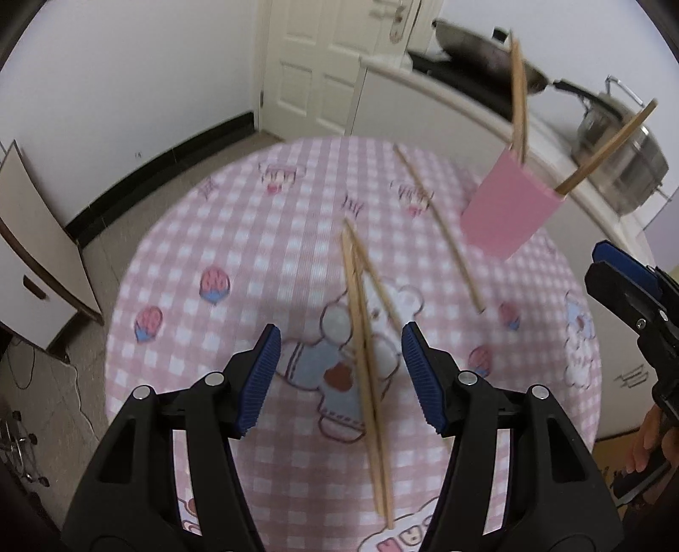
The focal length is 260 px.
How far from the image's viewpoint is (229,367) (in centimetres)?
8.3

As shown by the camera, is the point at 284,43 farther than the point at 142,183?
No

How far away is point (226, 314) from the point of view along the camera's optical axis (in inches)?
7.11

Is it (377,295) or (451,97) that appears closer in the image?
(377,295)

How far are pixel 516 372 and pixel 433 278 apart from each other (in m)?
0.125

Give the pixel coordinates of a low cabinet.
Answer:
(30, 255)

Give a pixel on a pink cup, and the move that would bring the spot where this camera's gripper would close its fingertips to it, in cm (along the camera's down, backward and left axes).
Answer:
(505, 208), offset (-8.6, -8.5, -15.9)

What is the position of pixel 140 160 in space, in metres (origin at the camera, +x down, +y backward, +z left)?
(-0.544, -1.027, 1.081)

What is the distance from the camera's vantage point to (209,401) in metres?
0.063

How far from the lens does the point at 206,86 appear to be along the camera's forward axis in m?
1.062

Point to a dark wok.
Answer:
[480, 51]

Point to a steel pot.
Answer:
(624, 170)

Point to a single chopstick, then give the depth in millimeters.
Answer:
(441, 234), 265 millimeters

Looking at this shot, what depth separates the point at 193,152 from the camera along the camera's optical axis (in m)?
1.293

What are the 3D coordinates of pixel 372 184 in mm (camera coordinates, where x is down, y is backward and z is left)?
(-89, -289, -35)

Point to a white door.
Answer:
(323,64)

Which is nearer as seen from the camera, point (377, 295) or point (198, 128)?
point (377, 295)

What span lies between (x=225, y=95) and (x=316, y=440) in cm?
167.2

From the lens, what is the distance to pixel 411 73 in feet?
1.381

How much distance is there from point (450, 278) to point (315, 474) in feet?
0.665

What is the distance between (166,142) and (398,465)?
5.271 ft

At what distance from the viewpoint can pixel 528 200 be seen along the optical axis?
0.191 m

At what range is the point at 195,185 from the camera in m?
1.176
